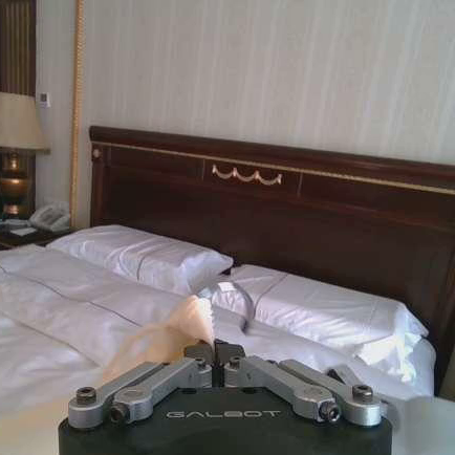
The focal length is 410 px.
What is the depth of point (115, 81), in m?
2.256
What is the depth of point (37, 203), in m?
2.809
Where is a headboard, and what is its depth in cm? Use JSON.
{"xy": [323, 210], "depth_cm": 172.7}
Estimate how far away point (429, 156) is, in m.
1.529
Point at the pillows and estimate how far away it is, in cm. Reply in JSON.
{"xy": [146, 257], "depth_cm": 184.1}
